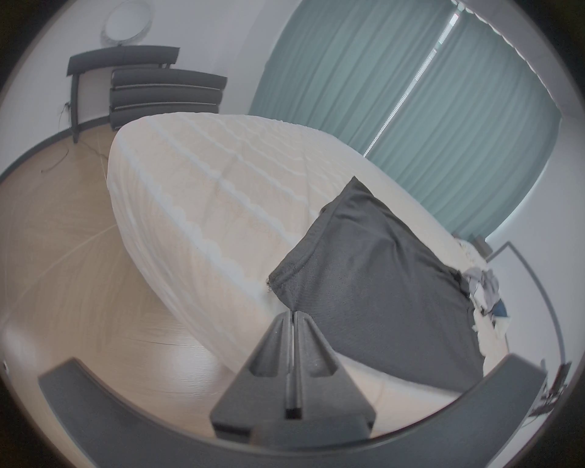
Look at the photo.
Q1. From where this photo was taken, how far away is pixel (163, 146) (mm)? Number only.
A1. 191

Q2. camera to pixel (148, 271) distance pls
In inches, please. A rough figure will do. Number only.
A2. 9

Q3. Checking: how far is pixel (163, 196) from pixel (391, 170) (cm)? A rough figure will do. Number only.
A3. 178

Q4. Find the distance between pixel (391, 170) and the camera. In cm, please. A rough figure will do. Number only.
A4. 138

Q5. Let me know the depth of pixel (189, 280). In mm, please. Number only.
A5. 143

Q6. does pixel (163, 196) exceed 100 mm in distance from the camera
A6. yes

